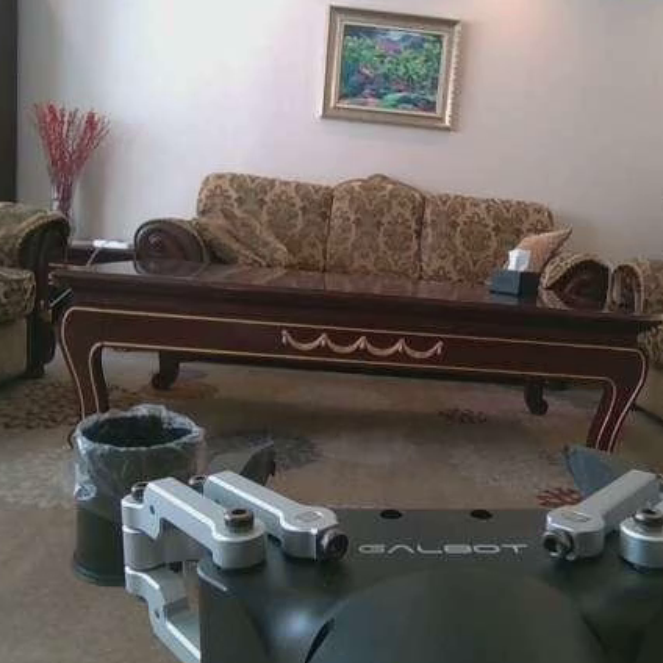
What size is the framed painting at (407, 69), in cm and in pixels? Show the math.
Physical size ≈ 78.2 cm
Opposite edges: (326, 61), (457, 74)
Size in pixels = sqrt((457 - 326)^2 + (74 - 61)^2) = 132 px
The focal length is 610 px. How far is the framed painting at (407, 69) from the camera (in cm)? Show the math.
Distance = focal length * physical size / size in pixels = 610 * 78.2 / 132 = 361.4 cm
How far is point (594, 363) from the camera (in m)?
1.771
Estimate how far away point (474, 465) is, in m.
1.856
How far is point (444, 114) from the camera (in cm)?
368.9
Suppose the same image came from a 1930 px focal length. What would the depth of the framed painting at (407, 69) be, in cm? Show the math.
Distance = focal length * physical size / size in pixels = 1930 * 78.2 / 132 = 1143.4 cm
